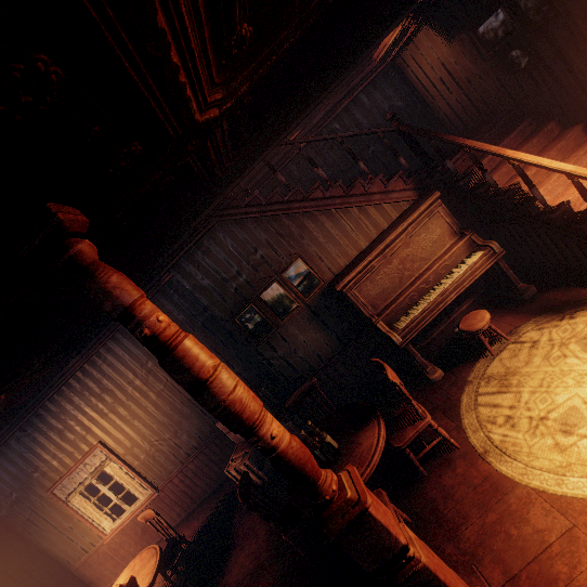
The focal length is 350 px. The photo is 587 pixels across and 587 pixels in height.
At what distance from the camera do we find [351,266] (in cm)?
535

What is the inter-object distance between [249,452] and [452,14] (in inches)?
286

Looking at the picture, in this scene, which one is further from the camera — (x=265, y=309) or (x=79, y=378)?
(x=79, y=378)

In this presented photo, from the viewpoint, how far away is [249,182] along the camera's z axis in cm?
649

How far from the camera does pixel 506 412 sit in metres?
3.80

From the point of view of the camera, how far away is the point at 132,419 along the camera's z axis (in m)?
6.83

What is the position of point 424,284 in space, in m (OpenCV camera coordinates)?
(1.86, -0.12, 5.13)

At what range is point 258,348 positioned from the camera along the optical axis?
567 centimetres

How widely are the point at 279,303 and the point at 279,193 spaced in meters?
1.71

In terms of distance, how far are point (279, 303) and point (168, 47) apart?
4.33m

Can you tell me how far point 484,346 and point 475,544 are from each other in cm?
231

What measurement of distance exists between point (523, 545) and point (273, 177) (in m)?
6.00

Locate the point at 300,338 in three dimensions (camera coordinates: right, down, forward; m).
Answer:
(0.09, 0.75, 5.75)

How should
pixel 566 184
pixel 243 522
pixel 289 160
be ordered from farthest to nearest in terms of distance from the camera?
pixel 289 160 → pixel 243 522 → pixel 566 184

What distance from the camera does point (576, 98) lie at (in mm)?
4609

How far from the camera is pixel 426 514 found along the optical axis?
3529mm

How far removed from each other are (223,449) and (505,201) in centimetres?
662

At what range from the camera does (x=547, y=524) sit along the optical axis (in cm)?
279

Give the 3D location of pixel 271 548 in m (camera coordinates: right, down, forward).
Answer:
(-0.32, 3.52, 4.67)

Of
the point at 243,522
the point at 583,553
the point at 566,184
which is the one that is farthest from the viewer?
the point at 243,522

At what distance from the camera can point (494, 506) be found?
316 centimetres

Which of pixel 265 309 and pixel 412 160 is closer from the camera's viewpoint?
pixel 265 309

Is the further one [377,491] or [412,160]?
[412,160]
